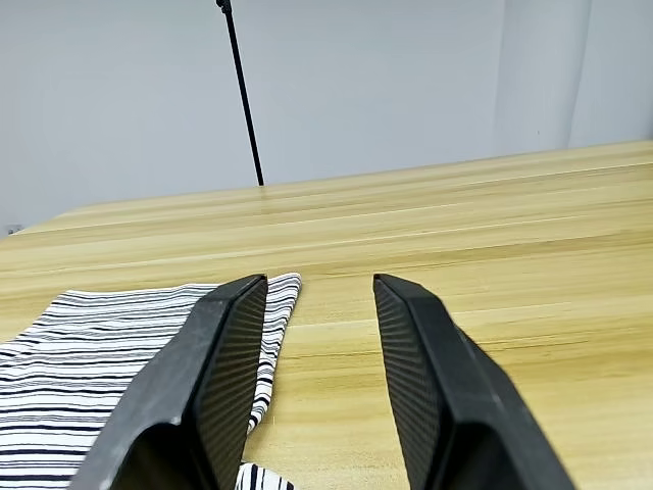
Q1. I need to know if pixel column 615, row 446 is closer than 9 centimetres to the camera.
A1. no

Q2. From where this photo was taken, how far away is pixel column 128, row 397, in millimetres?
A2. 57 millimetres

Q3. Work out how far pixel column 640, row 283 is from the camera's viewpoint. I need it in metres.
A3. 0.279 metres

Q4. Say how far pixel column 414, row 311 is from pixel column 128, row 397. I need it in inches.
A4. 2.3 inches

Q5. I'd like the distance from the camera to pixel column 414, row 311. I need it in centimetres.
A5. 7.0 centimetres

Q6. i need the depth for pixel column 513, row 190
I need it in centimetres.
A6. 56.6 centimetres

